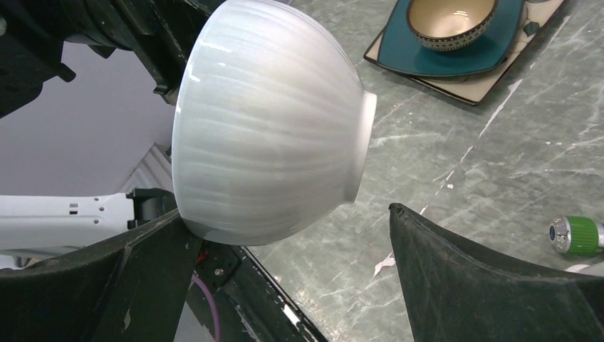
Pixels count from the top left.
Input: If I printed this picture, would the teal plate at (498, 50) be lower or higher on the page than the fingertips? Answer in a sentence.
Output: In the picture, the teal plate at (498, 50) appears higher than the fingertips.
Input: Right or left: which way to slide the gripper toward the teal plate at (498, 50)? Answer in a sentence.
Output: The lateral correction needed for the teal plate at (498, 50) is to the right.
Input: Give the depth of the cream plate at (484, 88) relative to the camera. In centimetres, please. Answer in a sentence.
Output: The distance between the lens and the cream plate at (484, 88) is 40.7 cm.
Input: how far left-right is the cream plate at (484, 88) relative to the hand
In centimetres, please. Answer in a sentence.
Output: Taken left-right from the claw, the cream plate at (484, 88) is located 24.0 cm right.
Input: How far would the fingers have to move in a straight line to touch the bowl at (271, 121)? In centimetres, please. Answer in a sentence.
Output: The straight-line distance between the gripper tips and the bowl at (271, 121) is 5.8 cm.
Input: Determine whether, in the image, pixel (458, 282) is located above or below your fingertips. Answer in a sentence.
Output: In the image, pixel (458, 282) is below the fingertips.
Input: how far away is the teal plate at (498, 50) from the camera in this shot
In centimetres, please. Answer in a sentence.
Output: The scene depth at the teal plate at (498, 50) is 40.8 cm.
